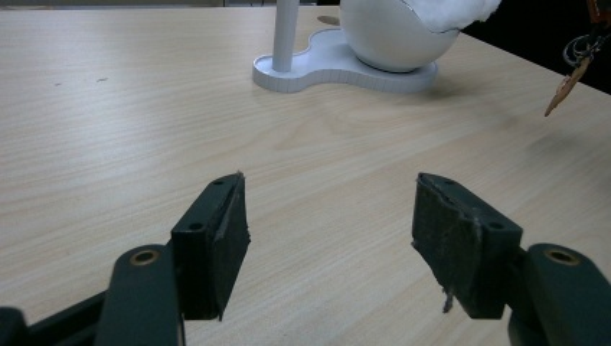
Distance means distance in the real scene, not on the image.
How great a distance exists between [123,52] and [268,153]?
0.21m

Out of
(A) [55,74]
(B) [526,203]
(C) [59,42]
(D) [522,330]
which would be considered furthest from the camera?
(C) [59,42]

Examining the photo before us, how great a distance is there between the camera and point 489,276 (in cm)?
7.0

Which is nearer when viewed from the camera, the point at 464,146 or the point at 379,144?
the point at 379,144

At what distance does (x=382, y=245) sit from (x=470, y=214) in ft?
0.39

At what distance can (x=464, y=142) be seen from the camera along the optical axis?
0.965ft

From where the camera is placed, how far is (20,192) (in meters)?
0.17

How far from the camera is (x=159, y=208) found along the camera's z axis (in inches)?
7.17

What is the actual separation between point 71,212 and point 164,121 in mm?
100

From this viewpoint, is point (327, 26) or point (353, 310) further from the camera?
point (327, 26)

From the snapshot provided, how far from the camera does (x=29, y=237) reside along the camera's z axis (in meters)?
0.16

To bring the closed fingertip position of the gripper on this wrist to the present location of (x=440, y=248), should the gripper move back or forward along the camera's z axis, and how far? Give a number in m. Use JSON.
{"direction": "back", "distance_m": 0.027}

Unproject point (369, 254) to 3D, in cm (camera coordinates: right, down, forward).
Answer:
(3.7, 4.7, 18.1)

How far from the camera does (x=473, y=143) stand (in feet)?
0.97

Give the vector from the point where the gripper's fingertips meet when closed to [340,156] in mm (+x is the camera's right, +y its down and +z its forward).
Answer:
(18, -21, 134)

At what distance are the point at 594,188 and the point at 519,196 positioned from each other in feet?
0.28

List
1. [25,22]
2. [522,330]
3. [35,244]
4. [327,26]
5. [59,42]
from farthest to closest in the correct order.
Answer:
[327,26]
[25,22]
[59,42]
[35,244]
[522,330]

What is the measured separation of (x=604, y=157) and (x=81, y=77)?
1.662 feet

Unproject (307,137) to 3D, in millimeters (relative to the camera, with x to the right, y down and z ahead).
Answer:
(2, -29, 260)

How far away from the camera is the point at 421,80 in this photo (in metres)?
0.36

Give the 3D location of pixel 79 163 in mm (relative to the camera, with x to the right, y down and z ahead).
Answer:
(-144, -6, 198)

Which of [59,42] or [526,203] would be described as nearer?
[526,203]

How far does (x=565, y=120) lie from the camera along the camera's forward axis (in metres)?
0.37

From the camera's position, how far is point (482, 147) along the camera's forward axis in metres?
0.29

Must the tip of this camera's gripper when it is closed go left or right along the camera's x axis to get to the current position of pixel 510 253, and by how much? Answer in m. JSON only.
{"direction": "right", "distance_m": 0.036}

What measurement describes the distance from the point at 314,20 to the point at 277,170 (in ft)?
1.26

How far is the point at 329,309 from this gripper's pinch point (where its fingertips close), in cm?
7.2
